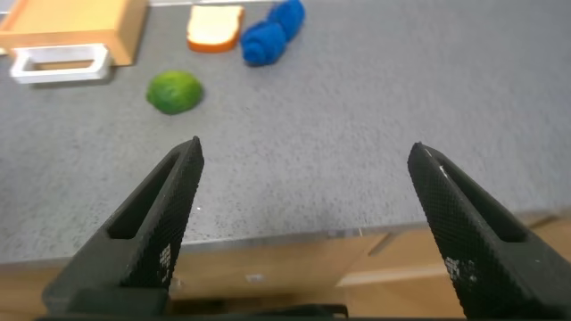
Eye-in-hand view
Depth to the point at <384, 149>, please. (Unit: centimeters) Roughly 43.7 cm.
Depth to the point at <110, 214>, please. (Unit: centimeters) Roughly 38.7 cm.
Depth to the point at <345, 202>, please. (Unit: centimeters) Roughly 39.2 cm.
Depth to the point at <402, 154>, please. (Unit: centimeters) Roughly 43.2 cm.
